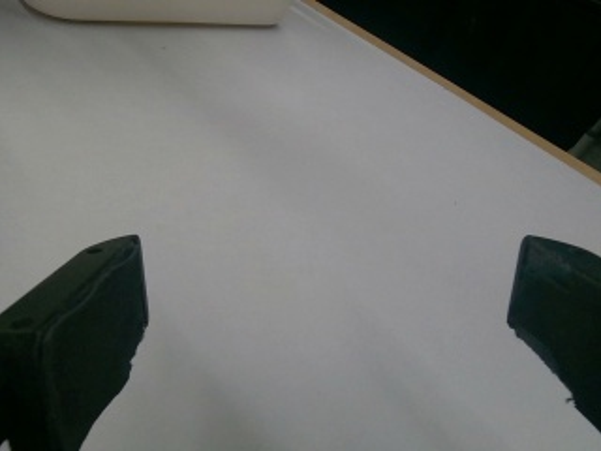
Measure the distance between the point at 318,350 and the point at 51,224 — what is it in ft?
0.40

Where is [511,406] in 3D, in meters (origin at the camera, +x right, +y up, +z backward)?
(0.087, -0.075, -0.169)

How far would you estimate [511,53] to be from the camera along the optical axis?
1.40 m

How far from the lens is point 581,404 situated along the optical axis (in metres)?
0.07

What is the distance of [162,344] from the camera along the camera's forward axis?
0.14m

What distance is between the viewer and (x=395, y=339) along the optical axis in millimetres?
175

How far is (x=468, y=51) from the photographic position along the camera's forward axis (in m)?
1.43

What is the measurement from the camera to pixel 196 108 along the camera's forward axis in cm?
26.1

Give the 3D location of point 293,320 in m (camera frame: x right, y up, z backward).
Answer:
(-0.003, -0.039, -0.167)

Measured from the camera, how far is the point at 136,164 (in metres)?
0.21

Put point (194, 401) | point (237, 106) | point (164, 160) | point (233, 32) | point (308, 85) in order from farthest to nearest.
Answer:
1. point (233, 32)
2. point (308, 85)
3. point (237, 106)
4. point (164, 160)
5. point (194, 401)

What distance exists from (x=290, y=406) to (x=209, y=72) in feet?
0.81

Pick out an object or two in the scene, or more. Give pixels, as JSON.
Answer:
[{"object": "bin", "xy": [156, 8]}]

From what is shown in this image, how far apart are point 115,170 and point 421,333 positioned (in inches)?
6.47

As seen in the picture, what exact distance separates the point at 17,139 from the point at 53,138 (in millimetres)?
15

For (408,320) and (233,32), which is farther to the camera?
(233,32)

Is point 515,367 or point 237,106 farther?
point 237,106

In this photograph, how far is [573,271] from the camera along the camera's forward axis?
0.250 feet
